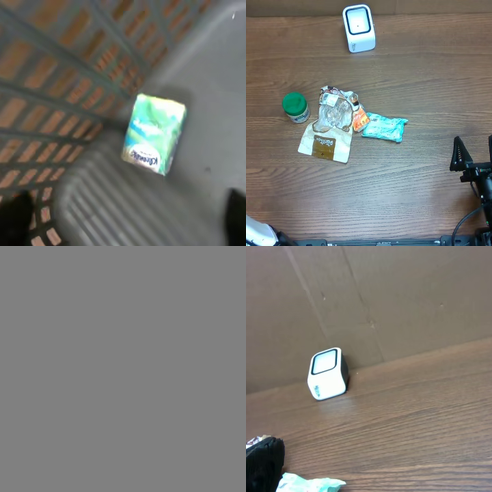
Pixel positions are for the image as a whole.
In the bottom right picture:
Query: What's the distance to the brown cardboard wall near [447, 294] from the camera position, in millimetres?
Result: 519mm.
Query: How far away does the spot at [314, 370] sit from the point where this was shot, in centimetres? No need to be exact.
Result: 58cm.
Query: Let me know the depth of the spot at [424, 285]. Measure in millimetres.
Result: 524mm.
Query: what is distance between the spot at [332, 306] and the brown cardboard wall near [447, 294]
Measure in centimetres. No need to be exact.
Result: 30cm.
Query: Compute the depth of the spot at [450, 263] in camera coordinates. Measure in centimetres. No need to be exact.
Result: 49cm.
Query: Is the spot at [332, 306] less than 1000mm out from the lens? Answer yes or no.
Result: Yes.
